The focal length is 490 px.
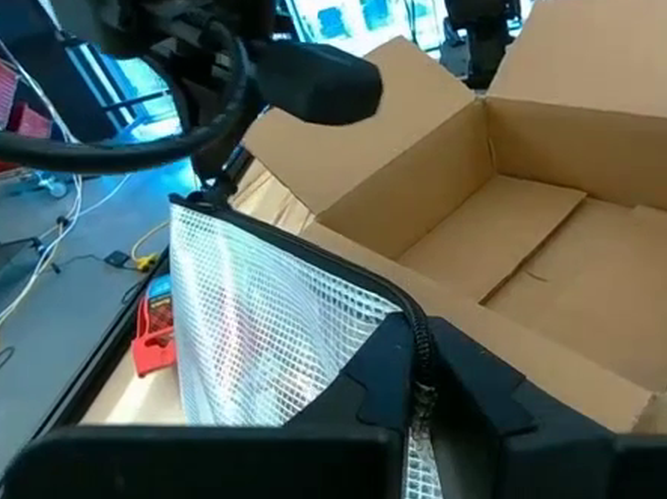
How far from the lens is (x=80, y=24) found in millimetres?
216

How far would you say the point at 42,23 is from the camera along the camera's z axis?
3.313m

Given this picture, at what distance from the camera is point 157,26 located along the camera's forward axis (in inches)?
8.42

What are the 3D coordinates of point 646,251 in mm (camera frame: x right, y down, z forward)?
(239, 2, 353)

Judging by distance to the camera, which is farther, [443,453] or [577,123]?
[577,123]

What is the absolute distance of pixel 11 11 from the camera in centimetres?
322.3

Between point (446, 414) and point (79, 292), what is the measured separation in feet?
8.421

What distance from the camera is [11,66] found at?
10.937 ft

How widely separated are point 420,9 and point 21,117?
269.5cm

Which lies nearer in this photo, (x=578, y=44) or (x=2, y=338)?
(x=578, y=44)

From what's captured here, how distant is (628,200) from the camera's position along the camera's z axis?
391mm

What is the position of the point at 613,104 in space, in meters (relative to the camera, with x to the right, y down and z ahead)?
(0.214, -0.111, 0.357)

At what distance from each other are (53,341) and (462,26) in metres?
2.072

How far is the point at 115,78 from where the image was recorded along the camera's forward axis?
3618 mm

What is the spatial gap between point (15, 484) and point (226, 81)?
0.244m

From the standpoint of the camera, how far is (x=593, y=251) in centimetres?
37.2

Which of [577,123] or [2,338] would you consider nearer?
[577,123]

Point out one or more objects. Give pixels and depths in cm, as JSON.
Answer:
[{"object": "box", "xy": [592, 238], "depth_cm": 38.4}]
